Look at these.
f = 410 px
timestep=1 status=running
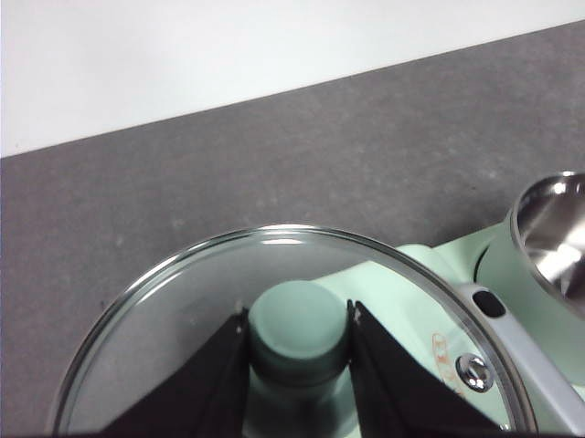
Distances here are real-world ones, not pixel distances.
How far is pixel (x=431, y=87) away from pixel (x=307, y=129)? 229 mm
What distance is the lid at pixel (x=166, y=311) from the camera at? 166 mm
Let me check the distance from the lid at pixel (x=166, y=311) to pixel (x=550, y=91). 726 mm
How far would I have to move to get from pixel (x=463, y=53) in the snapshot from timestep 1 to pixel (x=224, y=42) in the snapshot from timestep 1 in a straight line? 439 mm
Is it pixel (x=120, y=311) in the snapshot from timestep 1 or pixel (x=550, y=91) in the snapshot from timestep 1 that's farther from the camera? Pixel (x=550, y=91) in the snapshot from timestep 1
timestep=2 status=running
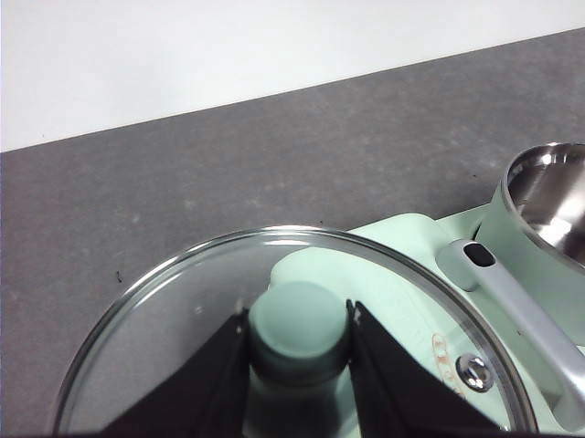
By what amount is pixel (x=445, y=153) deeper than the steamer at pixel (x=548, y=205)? 196 mm
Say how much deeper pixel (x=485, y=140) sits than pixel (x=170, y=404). 533 mm
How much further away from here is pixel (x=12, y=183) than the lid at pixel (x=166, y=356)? 376 mm
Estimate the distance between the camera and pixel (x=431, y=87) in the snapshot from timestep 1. 675 mm
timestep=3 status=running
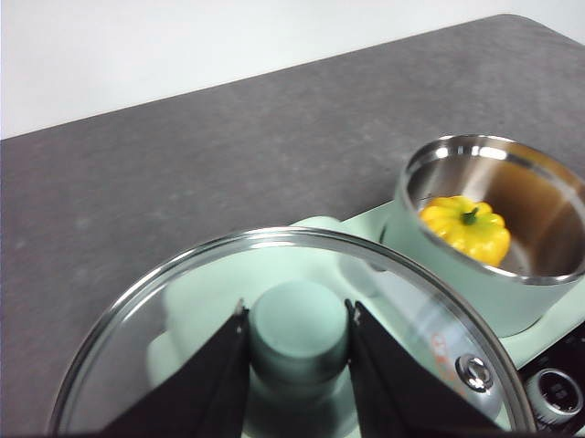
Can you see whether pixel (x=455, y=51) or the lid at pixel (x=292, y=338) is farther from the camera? Pixel (x=455, y=51)
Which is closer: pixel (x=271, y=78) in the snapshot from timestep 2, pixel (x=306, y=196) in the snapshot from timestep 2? Pixel (x=306, y=196) in the snapshot from timestep 2
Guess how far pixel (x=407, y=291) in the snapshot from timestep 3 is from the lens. 171 mm
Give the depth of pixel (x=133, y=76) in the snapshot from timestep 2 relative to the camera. 576 mm
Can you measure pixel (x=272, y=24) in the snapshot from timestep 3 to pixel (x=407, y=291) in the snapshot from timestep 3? 586 mm
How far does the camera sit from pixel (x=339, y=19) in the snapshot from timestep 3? 707 mm
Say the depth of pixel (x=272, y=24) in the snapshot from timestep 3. 646 mm
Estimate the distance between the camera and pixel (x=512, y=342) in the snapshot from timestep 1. 277 mm
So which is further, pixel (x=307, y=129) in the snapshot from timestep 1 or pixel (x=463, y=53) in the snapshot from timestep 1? Pixel (x=463, y=53) in the snapshot from timestep 1
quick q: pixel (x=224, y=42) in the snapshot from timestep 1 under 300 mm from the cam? No
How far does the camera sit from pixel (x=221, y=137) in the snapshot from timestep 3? 583 mm
